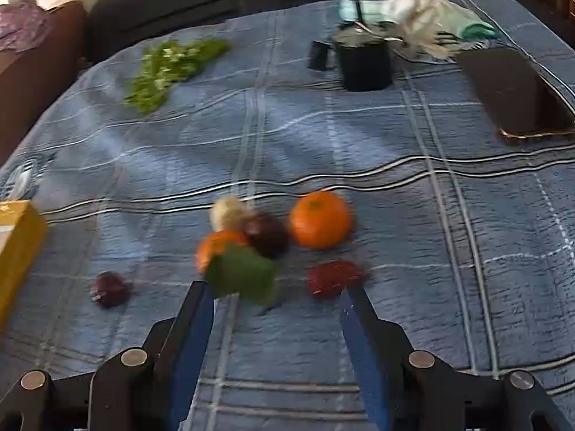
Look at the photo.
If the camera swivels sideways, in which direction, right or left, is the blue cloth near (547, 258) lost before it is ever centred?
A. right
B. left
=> B
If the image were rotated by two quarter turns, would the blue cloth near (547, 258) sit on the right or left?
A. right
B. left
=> B
